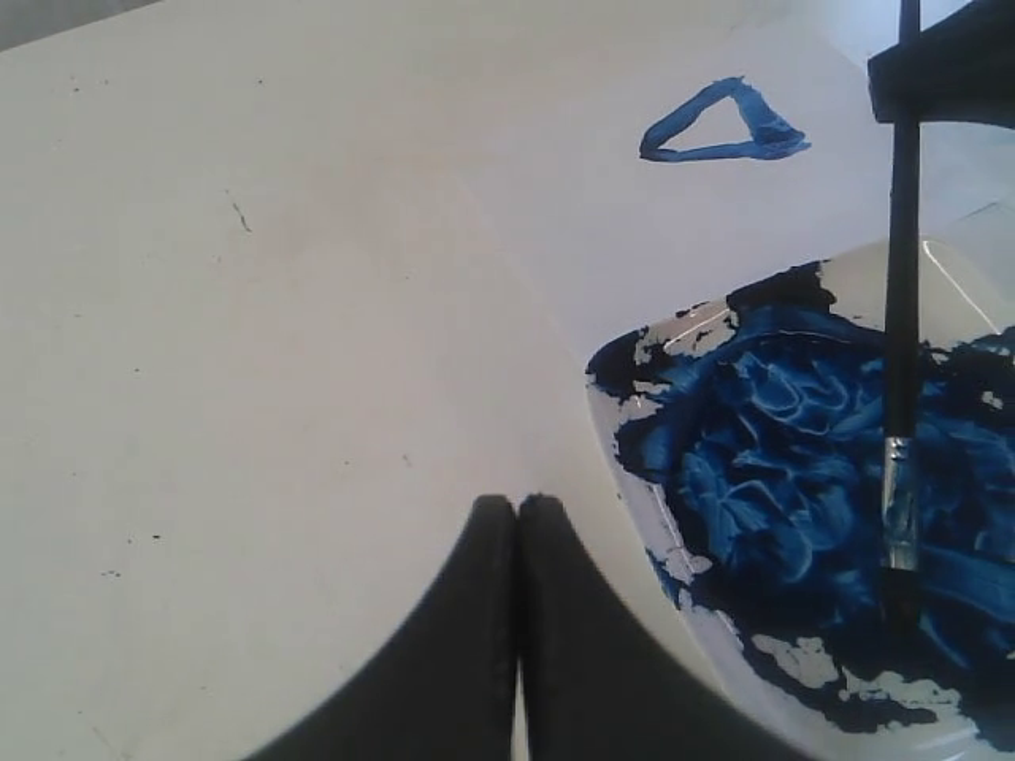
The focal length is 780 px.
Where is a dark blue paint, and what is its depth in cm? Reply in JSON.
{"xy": [758, 444], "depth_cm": 38.3}
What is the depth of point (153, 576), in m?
0.361
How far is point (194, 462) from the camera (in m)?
0.393
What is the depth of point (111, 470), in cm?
39.2
